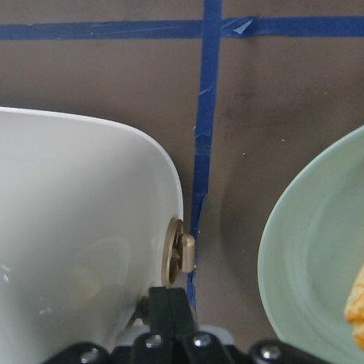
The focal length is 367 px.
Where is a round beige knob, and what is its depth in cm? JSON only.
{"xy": [177, 253], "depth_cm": 20.9}
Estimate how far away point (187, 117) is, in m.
0.229
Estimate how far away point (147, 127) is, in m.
0.240
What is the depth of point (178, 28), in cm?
21.3
